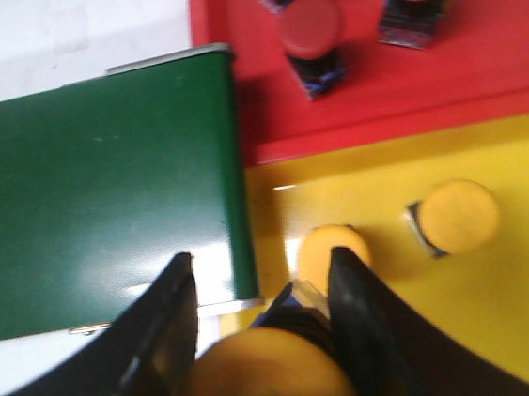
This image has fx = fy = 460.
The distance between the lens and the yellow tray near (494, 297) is 0.287 metres.
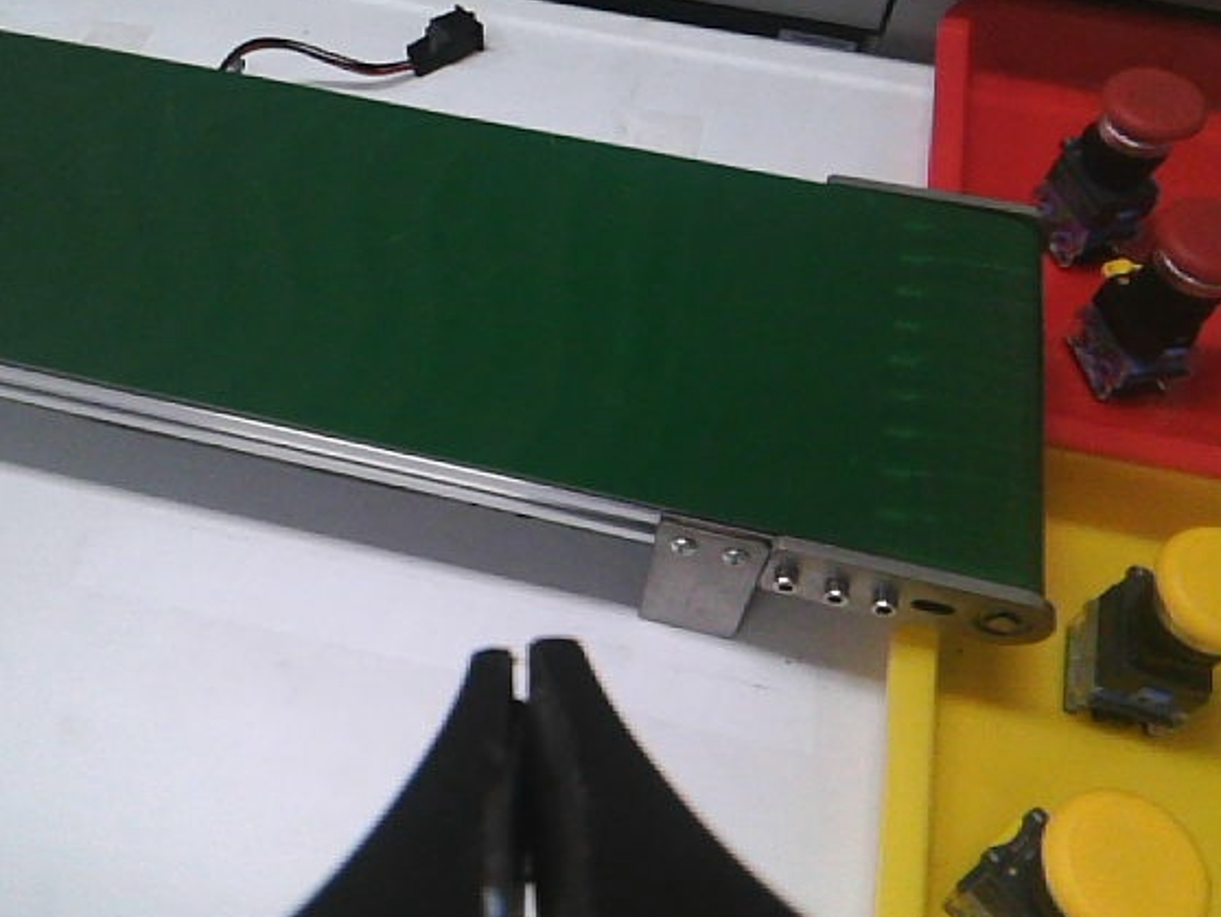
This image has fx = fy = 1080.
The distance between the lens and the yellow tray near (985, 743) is 0.350 metres.
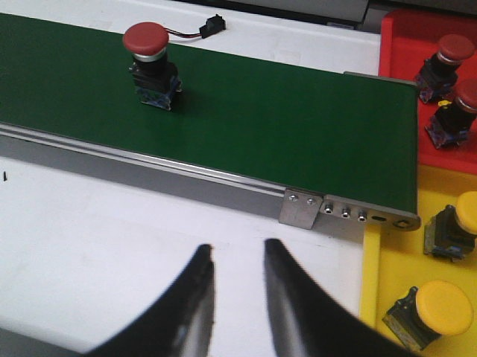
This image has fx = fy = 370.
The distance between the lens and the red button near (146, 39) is 0.308 metres.
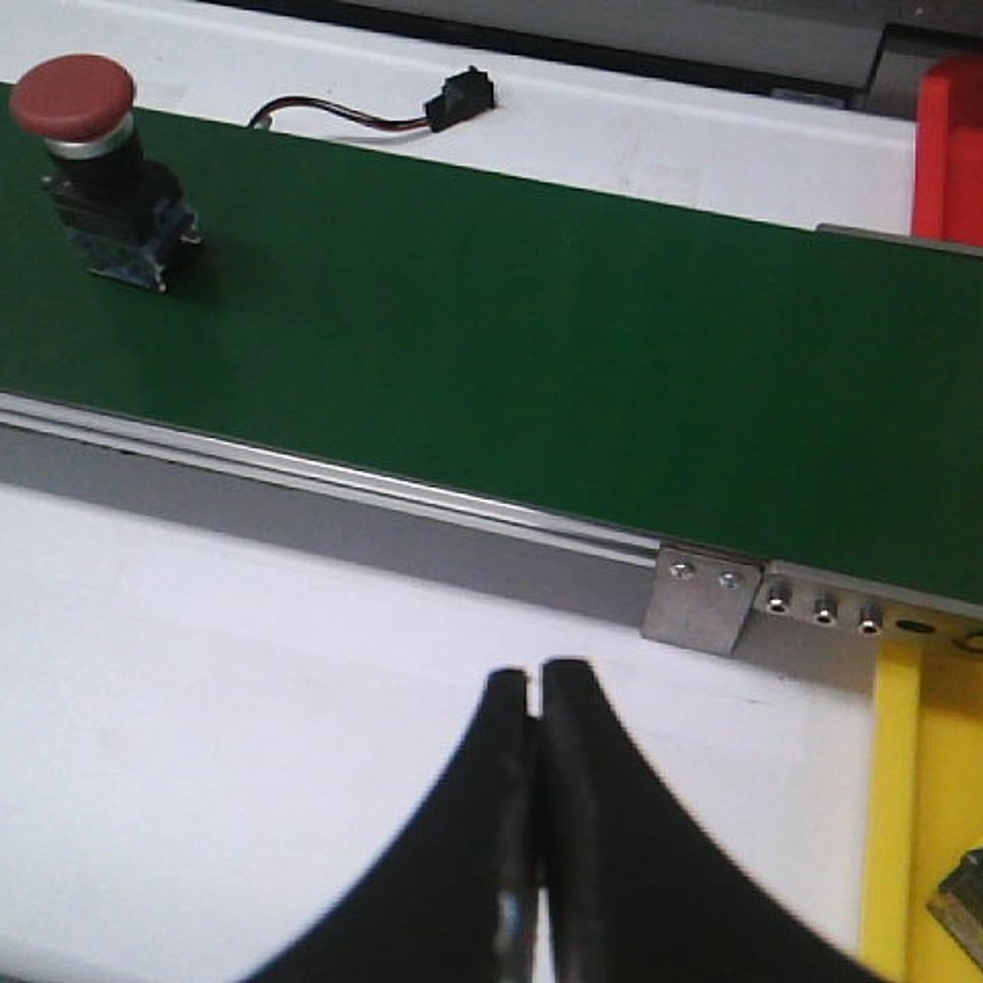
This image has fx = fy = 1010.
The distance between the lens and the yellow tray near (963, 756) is 0.349 metres.
